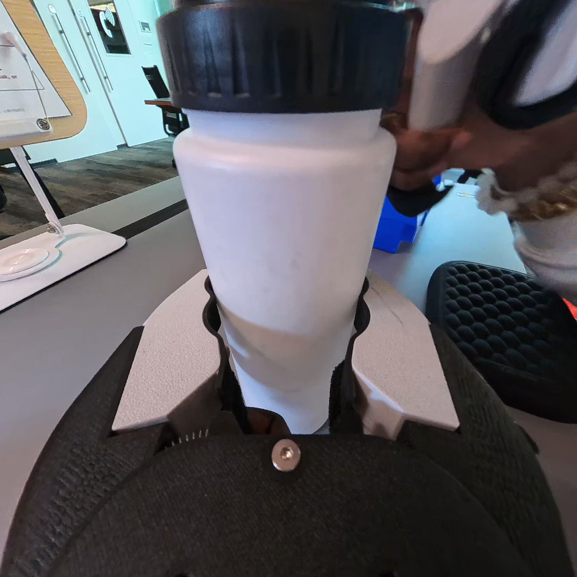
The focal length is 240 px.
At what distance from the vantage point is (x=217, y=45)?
4.6cm

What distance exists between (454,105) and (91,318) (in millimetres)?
351

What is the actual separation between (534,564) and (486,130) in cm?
15.5

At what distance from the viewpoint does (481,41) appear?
80 millimetres

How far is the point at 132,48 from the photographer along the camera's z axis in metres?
3.87

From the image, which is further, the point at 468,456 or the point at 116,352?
the point at 116,352

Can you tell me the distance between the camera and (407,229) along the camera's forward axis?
0.32 metres

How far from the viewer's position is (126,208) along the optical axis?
0.50m

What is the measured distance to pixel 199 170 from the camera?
61 mm

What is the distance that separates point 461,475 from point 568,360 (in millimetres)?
243

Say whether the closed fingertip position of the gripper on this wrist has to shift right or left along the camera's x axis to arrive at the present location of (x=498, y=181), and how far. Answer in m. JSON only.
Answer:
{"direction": "right", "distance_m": 0.134}

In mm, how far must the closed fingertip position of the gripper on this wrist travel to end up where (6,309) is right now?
357

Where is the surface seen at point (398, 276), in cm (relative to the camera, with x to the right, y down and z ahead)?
(14.5, -1.6, 31.7)

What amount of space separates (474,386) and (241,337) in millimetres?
81

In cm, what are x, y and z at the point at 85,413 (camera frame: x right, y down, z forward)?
(-5.1, 3.1, 6.1)

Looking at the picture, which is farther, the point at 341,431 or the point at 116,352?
the point at 116,352

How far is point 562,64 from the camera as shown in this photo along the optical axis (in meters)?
0.07

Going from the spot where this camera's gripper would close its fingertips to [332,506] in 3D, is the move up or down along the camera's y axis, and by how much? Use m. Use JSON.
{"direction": "down", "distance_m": 0.048}

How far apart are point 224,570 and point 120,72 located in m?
5.73

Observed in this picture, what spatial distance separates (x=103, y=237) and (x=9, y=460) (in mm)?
329

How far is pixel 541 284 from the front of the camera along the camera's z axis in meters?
0.26

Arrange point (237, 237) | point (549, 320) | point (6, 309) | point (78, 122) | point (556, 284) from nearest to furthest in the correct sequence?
point (237, 237) < point (556, 284) < point (549, 320) < point (6, 309) < point (78, 122)

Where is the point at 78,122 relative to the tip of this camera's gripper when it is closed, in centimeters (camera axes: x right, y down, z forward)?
(-28.9, -22.0, 19.1)

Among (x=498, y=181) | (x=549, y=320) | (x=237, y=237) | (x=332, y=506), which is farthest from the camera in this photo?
(x=549, y=320)

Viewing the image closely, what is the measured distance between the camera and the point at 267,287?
0.08m

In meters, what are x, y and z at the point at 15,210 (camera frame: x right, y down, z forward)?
(-2.555, -0.730, 2.266)

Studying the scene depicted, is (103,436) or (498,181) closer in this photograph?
(103,436)
